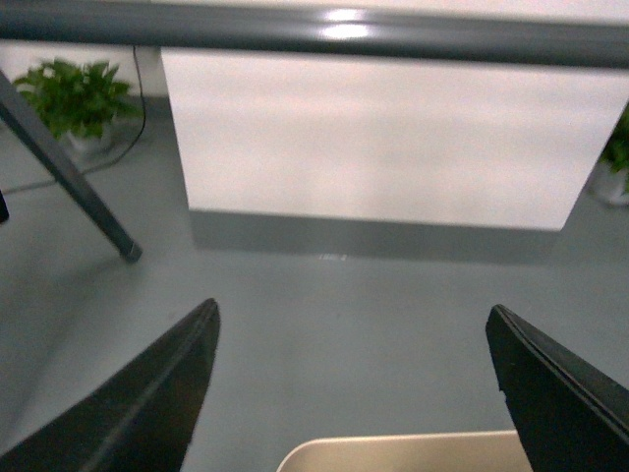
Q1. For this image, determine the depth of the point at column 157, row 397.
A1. 68 mm

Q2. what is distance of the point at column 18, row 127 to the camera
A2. 586 mm

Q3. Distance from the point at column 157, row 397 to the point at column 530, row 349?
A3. 74 mm

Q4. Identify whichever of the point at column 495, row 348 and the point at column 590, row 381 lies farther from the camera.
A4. the point at column 495, row 348

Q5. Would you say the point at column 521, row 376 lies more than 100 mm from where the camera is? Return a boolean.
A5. false

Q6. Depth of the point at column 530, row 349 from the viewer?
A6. 81 mm

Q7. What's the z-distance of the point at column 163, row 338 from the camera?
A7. 80 mm

